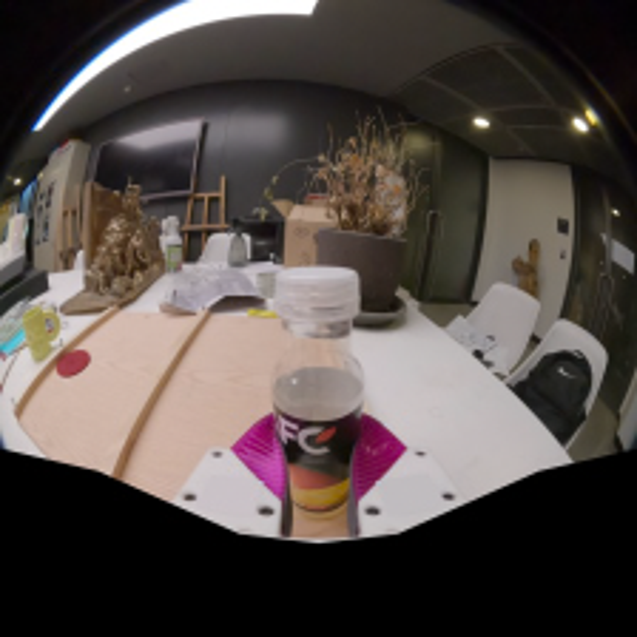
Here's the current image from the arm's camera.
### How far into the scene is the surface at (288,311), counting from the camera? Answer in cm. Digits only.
9.4

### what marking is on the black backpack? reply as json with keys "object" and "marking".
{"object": "black backpack", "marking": "a white swoosh logo"}

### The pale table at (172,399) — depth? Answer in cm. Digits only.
26.5

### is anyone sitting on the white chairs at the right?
no, nobody's sitting there

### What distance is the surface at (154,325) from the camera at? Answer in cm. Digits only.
44.2

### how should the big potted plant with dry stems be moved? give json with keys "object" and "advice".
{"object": "potted plant", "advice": "hold the pot from below with both hands, keep it upright and avoid brushing the brittle stems"}

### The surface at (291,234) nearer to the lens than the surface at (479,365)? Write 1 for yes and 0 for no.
0

